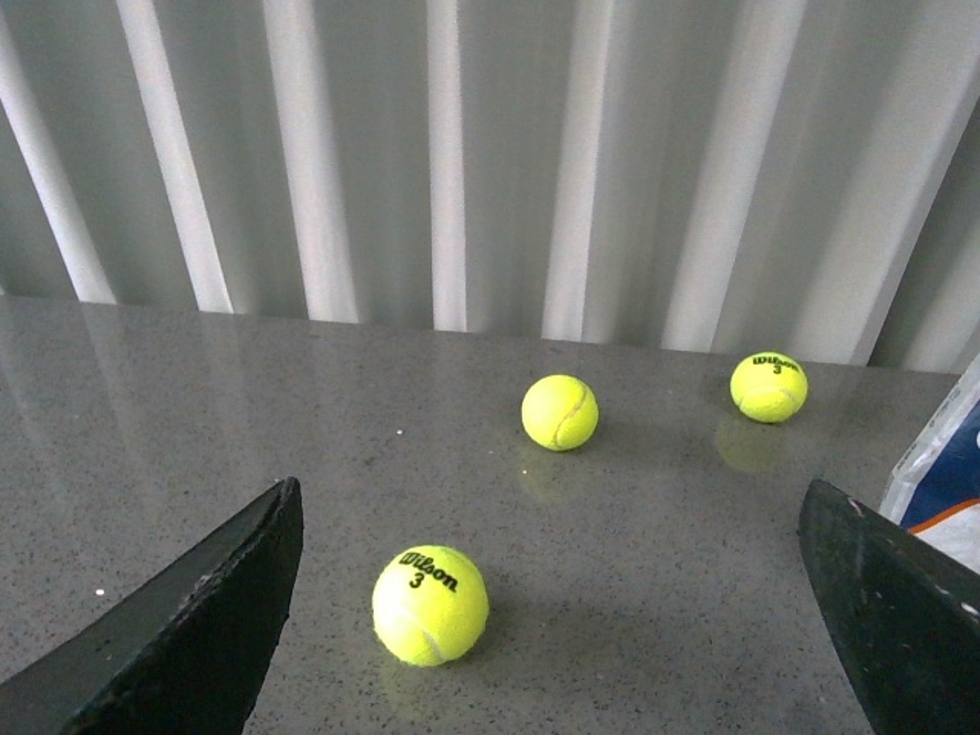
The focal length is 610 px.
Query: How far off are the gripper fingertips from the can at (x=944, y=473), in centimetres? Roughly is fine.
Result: 34 centimetres
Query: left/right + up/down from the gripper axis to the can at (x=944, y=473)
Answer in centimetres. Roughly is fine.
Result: right: 24 centimetres / down: 14 centimetres
